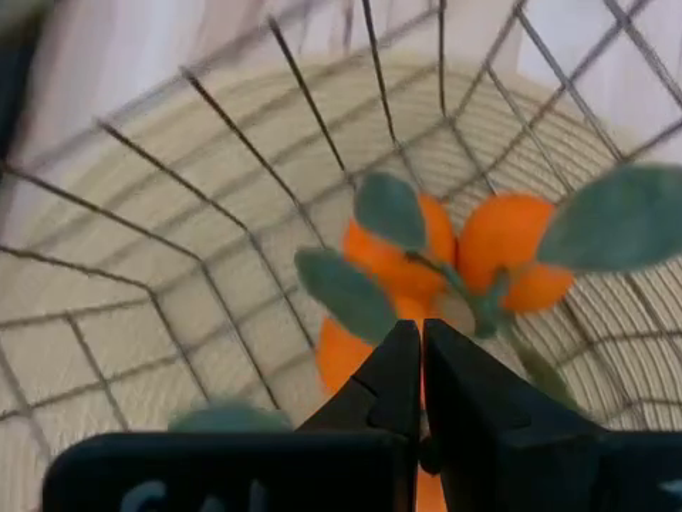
Query: Of point (132, 191) and point (506, 256), which lies nearer to the camera?
Result: Point (506, 256).
Query: Which one is more distant from the lens: point (387, 266) or point (429, 192)?
Result: Point (429, 192).
Query: which one closer to camera, point (171, 57) or point (611, 202)?
Result: Point (611, 202).
Query: From where this photo was taken, how far away is point (645, 403)? Use inches. No need to be exact.
Result: Roughly 7 inches.
Query: Determine the distance from point (132, 191) to point (611, 202). Use inches. No need to be exact.
Result: Roughly 8 inches.
